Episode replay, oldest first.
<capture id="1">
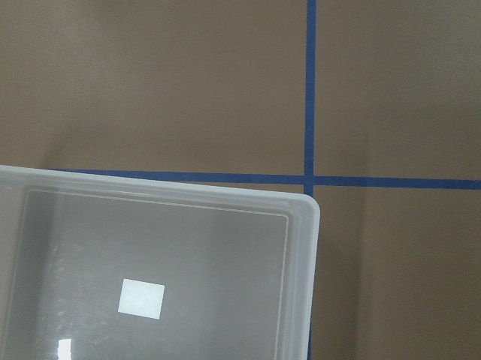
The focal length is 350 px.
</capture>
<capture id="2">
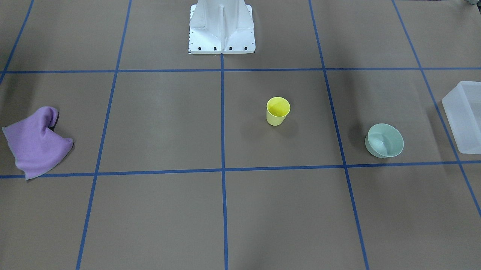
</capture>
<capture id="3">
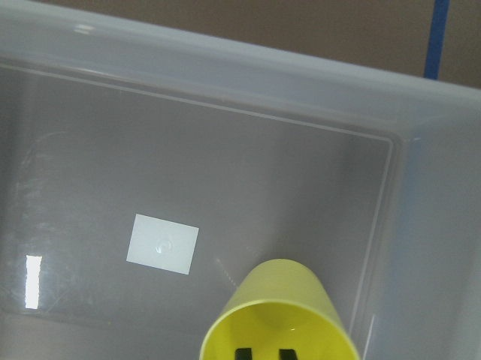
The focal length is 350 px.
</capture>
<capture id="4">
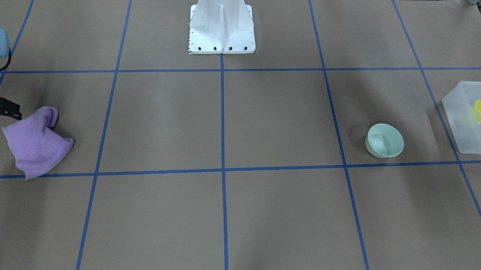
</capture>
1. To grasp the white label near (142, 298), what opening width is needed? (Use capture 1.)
4.4 cm
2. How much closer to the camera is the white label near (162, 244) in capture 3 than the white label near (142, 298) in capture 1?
12.2 cm
